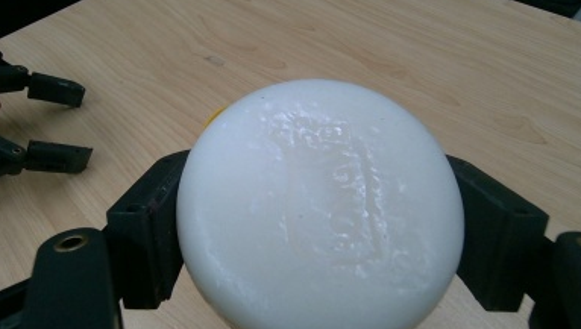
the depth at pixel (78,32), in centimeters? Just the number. 36.7
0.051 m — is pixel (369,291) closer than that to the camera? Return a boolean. False
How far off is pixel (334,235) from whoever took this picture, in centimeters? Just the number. 6.8
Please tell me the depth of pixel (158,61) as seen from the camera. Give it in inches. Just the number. 13.0
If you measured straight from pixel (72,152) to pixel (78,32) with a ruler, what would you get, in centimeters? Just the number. 21.1
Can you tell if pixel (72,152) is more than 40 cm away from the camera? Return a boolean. False
